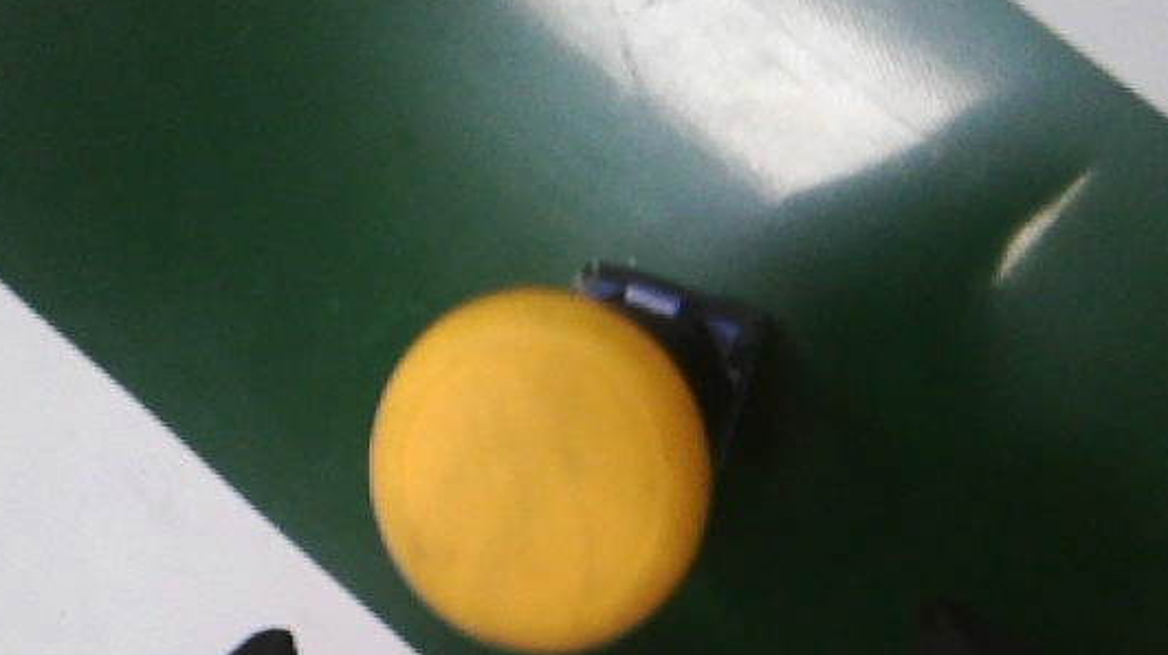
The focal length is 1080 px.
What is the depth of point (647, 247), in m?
0.167
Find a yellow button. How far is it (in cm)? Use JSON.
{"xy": [542, 462], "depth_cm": 10.6}
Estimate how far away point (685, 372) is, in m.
0.155
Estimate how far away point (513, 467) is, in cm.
10.6
